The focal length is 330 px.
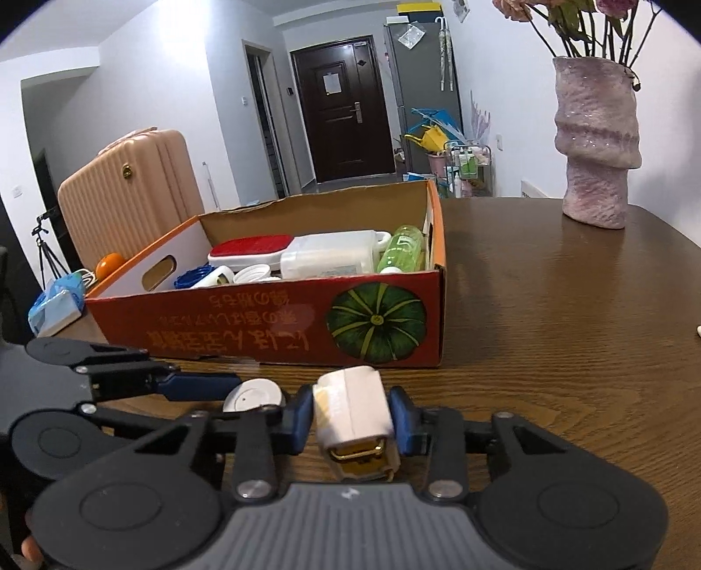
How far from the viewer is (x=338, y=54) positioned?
11.311 feet

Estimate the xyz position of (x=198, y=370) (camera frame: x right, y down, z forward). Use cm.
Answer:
(-12.4, 4.5, 24.1)

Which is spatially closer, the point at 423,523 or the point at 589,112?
the point at 423,523

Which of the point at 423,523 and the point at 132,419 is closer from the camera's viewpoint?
the point at 423,523

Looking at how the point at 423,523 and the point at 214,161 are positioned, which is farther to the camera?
the point at 214,161

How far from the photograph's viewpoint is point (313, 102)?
3.92 metres

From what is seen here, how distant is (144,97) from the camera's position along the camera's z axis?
2072mm

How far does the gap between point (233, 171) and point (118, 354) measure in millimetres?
2854

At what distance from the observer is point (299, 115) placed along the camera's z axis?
3986 mm

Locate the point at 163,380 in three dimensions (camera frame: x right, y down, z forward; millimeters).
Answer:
(-109, 38, 163)

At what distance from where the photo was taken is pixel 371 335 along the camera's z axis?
19.5cm

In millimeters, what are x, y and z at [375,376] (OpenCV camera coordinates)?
(11, 28, 147)

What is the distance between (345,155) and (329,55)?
1.59m

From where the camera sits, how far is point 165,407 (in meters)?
0.21

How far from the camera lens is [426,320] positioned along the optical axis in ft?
0.59

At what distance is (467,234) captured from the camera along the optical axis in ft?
1.24

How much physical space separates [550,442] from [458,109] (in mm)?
3029

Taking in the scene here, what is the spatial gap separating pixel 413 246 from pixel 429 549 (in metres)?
0.28

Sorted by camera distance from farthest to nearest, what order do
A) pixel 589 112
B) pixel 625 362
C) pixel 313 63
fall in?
pixel 313 63 → pixel 589 112 → pixel 625 362

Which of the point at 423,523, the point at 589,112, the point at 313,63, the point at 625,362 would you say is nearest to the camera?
the point at 423,523

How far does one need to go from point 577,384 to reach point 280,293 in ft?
0.64

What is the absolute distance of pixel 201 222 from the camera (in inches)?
16.71

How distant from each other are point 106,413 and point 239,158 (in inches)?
121.07
